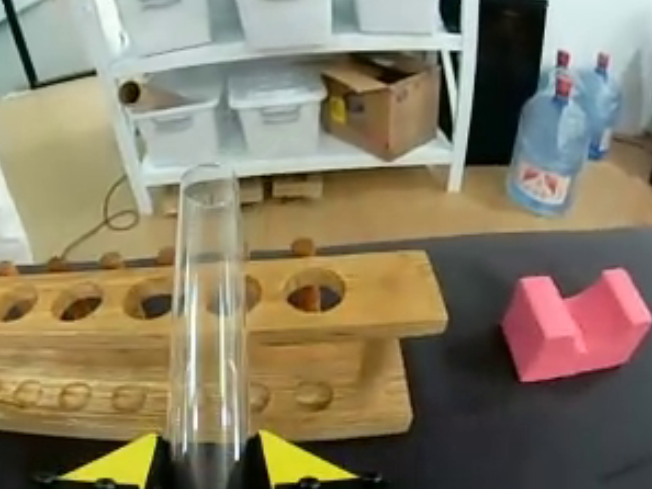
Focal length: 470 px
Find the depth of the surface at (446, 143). Approximately 163.6 centimetres
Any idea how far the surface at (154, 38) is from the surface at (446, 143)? Approximately 105.0 centimetres
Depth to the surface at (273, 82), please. Approximately 145.9 centimetres
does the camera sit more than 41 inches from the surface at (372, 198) Yes
